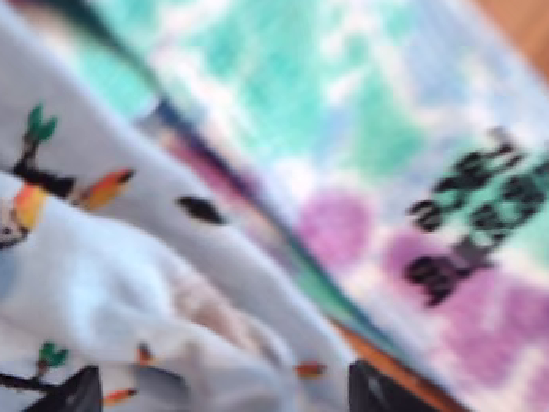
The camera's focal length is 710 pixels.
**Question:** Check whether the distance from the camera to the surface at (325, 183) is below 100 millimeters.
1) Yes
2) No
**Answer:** 2)

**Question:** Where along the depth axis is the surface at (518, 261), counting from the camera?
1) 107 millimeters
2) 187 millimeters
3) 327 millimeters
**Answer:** 2)

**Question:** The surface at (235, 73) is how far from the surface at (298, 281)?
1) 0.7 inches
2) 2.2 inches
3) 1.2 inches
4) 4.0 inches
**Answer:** 2)

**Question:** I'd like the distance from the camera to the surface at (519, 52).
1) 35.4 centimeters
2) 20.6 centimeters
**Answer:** 2)

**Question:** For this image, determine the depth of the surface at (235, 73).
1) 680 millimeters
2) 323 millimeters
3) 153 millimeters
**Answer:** 3)

